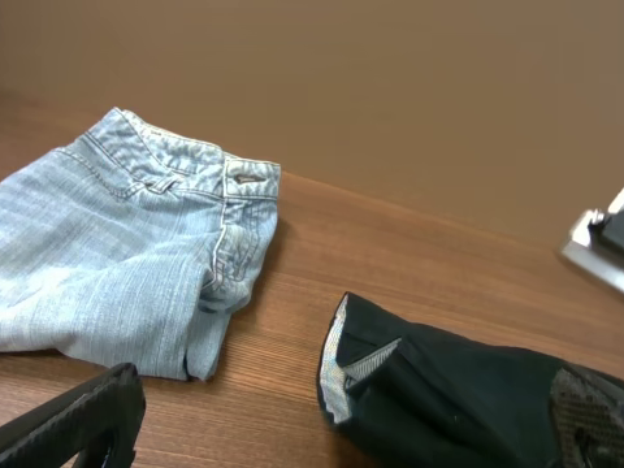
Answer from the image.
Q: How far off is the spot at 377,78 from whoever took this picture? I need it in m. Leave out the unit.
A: 0.537
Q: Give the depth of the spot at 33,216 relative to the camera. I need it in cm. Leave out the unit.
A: 33.8
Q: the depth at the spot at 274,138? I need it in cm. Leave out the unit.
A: 59.9
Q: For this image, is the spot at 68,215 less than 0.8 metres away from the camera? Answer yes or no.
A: Yes
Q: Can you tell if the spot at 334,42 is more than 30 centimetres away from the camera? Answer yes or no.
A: Yes
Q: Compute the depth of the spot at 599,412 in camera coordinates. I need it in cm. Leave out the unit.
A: 7.2
